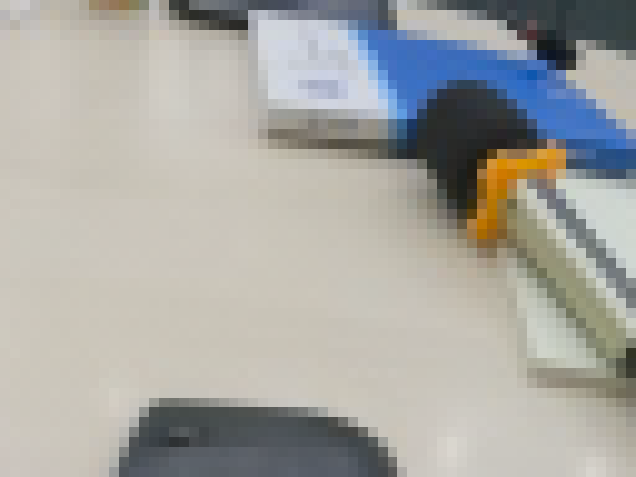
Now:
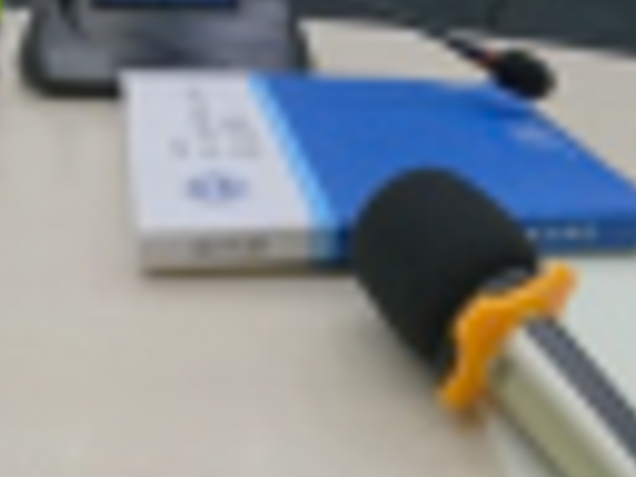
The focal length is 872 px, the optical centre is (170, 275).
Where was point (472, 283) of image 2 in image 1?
[494, 145]
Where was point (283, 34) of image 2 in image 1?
[375, 0]
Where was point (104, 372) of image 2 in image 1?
[239, 187]
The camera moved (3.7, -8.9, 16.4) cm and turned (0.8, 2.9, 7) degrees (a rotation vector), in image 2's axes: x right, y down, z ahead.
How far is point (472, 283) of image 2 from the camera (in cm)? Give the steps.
In image 1: (494, 145)
Lens distortion: too large to triangulate
Depth ≈ 32.7 cm
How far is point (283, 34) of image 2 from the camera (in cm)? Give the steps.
In image 1: (375, 0)
Lens distortion: too large to triangulate
Depth ≈ 62.6 cm
